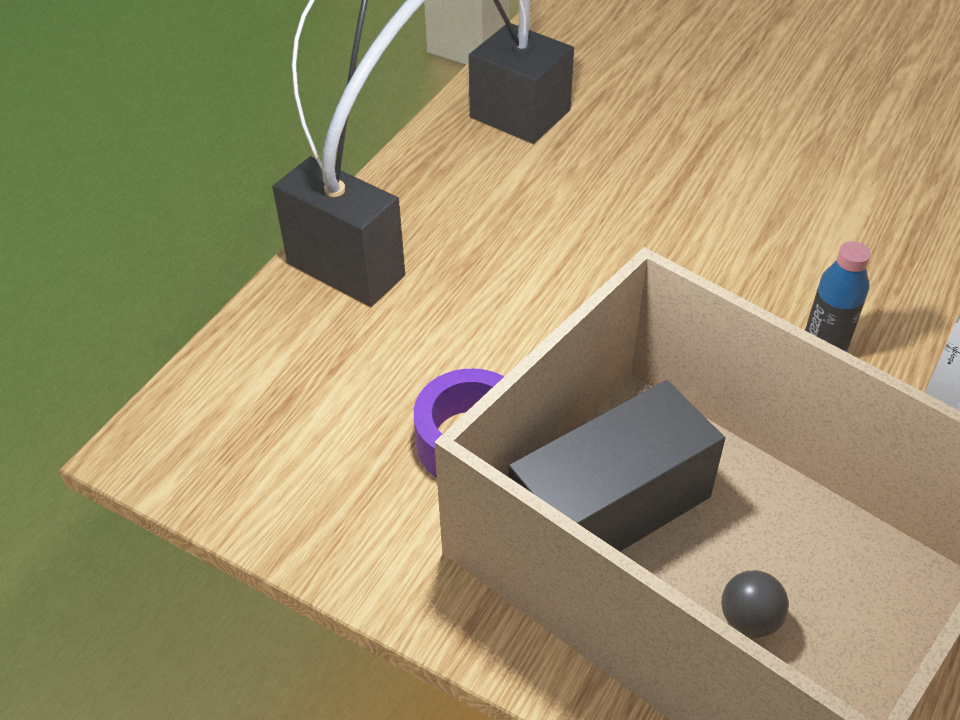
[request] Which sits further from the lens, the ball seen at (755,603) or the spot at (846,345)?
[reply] The spot at (846,345), I'd say.
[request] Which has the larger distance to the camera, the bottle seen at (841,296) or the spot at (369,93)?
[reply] The spot at (369,93) is further.
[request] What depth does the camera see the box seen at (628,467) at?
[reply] I'd say 38.5 in.
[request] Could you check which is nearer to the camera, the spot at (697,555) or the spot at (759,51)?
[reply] The nearer one is the spot at (697,555).
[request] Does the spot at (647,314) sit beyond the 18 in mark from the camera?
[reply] Yes
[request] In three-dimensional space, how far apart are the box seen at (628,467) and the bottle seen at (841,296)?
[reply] 12.2 in
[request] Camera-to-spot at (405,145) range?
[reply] Somewhere near 56.7 in.
